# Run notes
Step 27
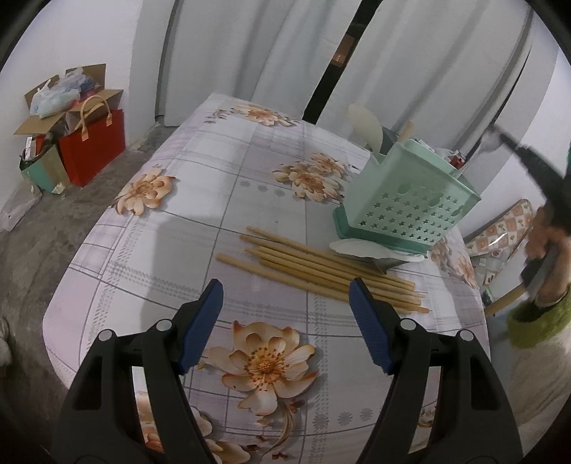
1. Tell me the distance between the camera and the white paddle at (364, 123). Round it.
0.21 metres
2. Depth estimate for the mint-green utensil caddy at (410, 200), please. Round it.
0.23 metres
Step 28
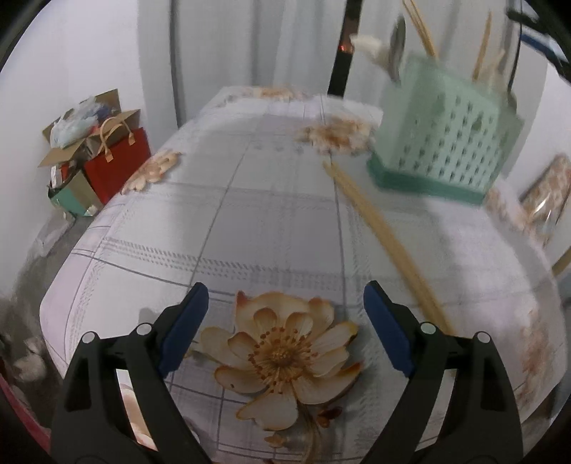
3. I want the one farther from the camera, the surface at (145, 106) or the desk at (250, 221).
the surface at (145, 106)
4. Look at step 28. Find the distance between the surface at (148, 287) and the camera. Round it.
0.12 metres
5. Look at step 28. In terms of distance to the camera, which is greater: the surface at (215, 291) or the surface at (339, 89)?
the surface at (339, 89)
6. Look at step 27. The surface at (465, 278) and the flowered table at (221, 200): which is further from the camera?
the surface at (465, 278)
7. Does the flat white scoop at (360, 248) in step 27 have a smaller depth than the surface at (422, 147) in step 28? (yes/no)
no
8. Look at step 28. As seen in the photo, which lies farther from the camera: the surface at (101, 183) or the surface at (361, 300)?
the surface at (101, 183)
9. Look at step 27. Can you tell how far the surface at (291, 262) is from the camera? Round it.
0.23 metres
